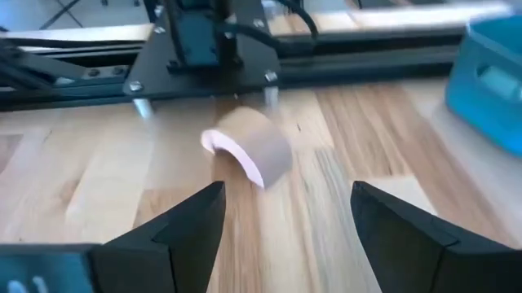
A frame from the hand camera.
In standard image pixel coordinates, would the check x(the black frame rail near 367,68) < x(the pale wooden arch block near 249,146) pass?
no
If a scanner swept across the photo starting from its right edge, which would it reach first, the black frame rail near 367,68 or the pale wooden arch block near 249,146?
the black frame rail
